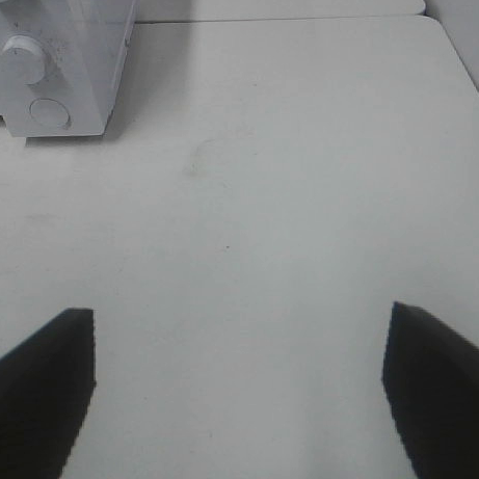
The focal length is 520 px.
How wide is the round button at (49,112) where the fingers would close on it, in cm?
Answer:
3.6 cm.
